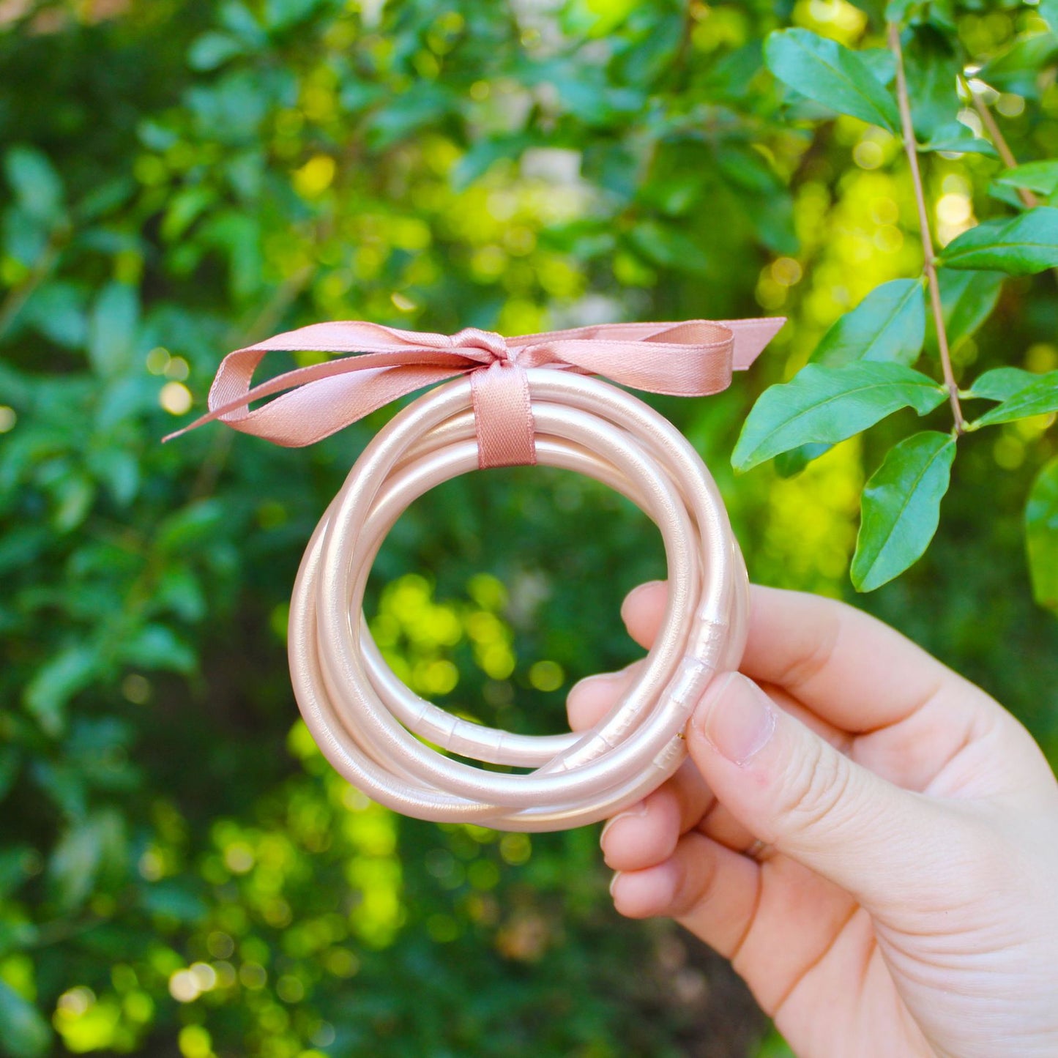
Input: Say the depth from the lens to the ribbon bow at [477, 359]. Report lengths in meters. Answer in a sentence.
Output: Looking through the camera, the ribbon bow at [477, 359] is about 0.248 m away.
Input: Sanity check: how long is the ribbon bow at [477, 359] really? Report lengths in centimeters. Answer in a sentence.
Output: The estimate for the length of the ribbon bow at [477, 359] is 10.3 cm.
